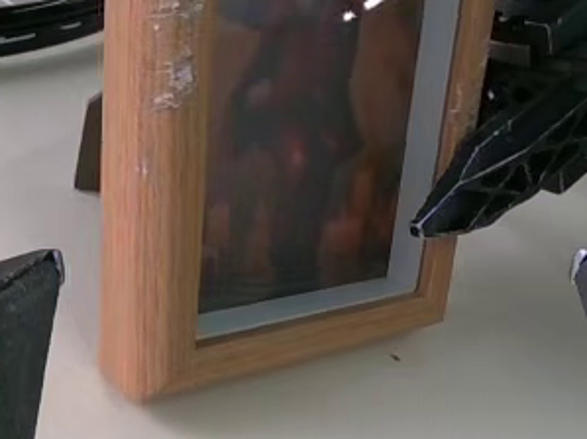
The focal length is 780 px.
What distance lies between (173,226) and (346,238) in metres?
0.06

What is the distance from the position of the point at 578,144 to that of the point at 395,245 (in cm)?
6.3

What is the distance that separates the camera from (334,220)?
0.721 ft

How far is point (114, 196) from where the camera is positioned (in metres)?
0.18

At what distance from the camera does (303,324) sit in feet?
0.71

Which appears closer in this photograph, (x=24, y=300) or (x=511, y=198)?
(x=24, y=300)

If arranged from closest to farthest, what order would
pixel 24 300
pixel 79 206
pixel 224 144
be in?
1. pixel 24 300
2. pixel 224 144
3. pixel 79 206

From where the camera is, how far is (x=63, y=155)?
0.890 feet

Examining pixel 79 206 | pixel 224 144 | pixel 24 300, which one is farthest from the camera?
pixel 79 206

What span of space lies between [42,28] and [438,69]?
16.5cm

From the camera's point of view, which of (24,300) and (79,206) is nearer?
(24,300)

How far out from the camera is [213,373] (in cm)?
20.1

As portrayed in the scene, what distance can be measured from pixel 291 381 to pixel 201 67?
9.9cm

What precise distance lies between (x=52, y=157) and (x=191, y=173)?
11.1 cm

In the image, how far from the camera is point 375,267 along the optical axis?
23.4cm

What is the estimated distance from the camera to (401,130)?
224 millimetres

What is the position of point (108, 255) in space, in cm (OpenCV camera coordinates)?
(-4.4, 0.9, 18.3)

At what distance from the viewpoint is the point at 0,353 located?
0.256 ft

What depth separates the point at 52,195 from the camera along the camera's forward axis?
0.25 meters

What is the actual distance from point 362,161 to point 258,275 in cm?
4.4

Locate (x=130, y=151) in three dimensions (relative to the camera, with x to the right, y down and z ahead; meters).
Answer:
(-0.036, -0.015, 0.171)

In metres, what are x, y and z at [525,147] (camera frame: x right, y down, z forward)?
(0.066, -0.020, 0.226)
